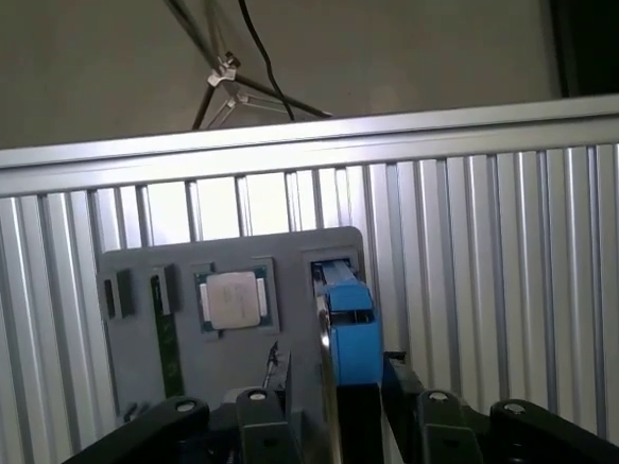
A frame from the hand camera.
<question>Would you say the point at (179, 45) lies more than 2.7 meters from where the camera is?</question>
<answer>no</answer>
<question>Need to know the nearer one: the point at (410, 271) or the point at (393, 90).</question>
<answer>point at (410, 271)</answer>
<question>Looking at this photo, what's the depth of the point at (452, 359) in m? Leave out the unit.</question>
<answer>0.337</answer>
